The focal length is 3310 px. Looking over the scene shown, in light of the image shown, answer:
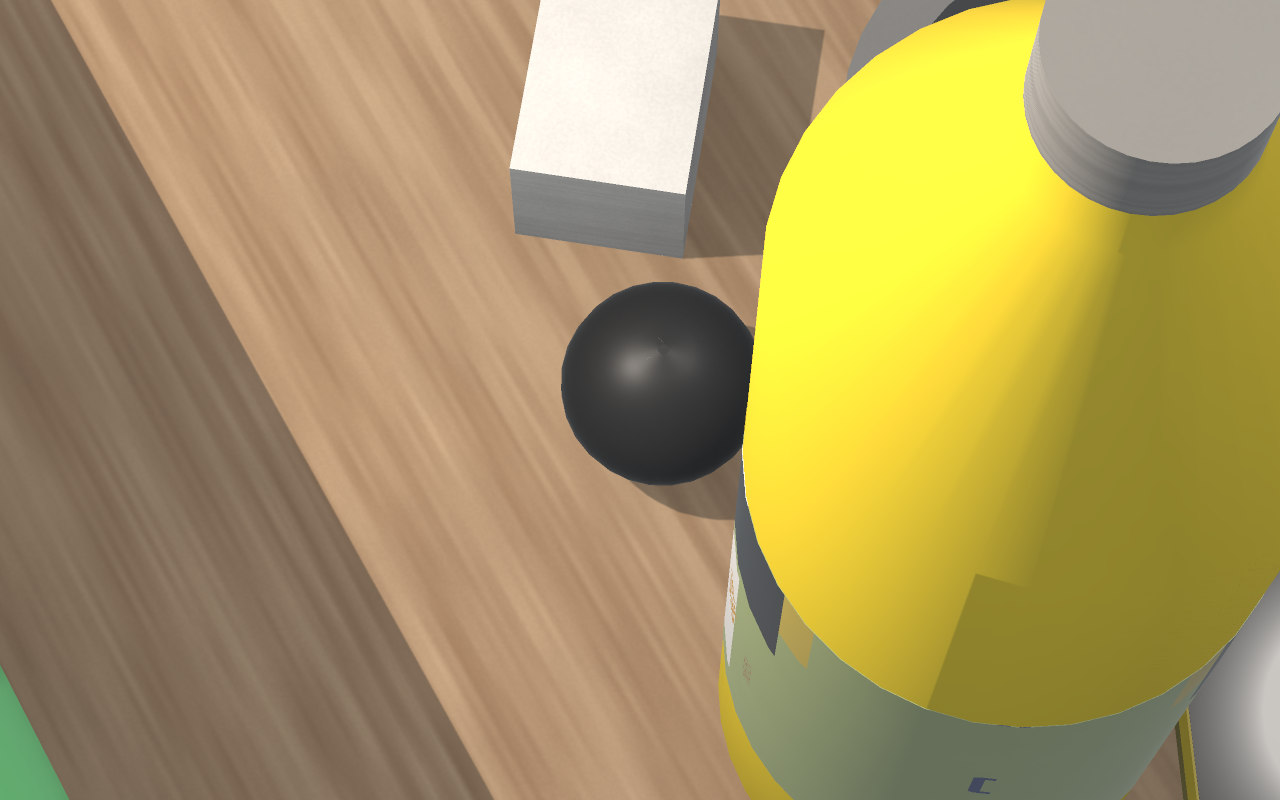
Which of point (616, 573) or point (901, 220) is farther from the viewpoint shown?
point (616, 573)

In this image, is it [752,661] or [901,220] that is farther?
[752,661]

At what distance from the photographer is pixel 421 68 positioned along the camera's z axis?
0.72 metres

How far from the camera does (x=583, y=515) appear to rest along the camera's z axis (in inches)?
27.06

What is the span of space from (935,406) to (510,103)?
303 millimetres

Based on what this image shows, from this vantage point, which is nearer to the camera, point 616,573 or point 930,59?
point 930,59

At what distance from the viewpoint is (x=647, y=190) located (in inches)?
26.49

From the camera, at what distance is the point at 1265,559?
0.46m

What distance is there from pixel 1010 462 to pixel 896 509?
0.068 ft

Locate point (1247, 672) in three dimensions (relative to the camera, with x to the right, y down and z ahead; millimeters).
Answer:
(123, 55, 668)

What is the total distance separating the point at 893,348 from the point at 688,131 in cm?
25.2

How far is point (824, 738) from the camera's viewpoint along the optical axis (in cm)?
56.8

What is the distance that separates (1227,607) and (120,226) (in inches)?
12.26

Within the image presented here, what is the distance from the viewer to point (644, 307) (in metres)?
0.66

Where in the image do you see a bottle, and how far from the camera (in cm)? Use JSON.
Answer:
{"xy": [1010, 406], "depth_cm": 42.2}

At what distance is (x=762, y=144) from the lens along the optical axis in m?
0.71

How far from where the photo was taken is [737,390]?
66.0 centimetres

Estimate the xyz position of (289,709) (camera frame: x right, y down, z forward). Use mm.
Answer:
(-71, 63, 674)
